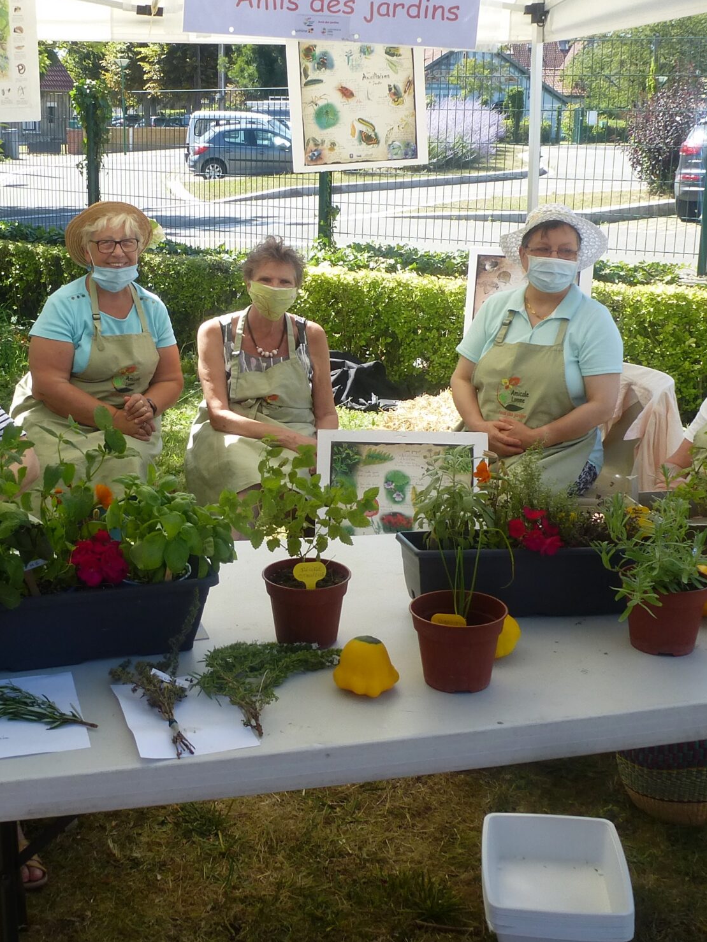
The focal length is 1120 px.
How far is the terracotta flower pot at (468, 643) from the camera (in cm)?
181.5
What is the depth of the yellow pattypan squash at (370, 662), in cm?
181.9
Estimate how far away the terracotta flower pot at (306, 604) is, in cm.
197.1
